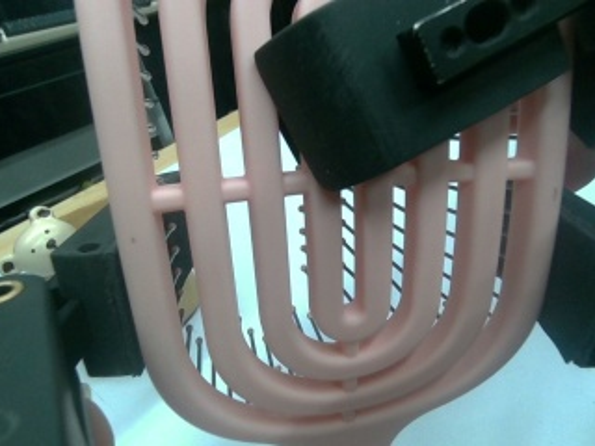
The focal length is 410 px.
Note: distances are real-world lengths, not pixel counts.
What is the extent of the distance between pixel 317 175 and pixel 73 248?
0.046 m

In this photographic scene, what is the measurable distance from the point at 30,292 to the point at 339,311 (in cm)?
5.4

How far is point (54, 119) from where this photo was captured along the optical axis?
1588 millimetres

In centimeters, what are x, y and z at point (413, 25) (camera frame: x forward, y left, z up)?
(5.5, -1.6, 2.8)

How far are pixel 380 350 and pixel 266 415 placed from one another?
0.100 ft

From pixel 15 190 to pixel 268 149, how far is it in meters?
1.807

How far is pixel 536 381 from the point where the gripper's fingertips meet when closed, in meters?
0.163

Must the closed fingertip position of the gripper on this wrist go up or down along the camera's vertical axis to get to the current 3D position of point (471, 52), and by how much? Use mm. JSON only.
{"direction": "up", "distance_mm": 20}

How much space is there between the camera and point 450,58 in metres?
0.055

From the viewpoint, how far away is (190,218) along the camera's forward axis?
0.218ft

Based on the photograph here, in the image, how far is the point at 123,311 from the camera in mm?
75

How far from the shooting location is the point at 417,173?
69mm

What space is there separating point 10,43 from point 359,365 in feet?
4.546

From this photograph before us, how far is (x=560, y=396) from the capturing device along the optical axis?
0.186 meters

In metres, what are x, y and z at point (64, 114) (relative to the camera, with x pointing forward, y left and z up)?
(1.608, 0.899, 0.422)

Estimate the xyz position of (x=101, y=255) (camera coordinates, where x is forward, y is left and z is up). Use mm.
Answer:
(72, 34, -6)

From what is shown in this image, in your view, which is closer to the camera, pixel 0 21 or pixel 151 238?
pixel 151 238

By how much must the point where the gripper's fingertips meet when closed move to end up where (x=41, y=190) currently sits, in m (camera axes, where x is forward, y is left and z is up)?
(1.647, 1.083, 0.133)

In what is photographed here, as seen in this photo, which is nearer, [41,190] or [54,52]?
[54,52]

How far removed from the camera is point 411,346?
0.085 metres

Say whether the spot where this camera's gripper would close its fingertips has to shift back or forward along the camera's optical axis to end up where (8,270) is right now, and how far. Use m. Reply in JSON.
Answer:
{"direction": "forward", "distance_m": 0.085}

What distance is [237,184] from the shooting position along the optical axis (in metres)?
0.073

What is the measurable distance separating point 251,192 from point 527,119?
0.054 meters

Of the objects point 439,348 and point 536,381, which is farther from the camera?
point 536,381

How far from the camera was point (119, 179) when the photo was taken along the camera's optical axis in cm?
6.4

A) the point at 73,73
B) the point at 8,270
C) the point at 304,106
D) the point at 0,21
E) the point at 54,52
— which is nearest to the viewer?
the point at 304,106

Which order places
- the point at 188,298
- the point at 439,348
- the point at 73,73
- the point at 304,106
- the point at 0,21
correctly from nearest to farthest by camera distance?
the point at 304,106 → the point at 439,348 → the point at 188,298 → the point at 0,21 → the point at 73,73
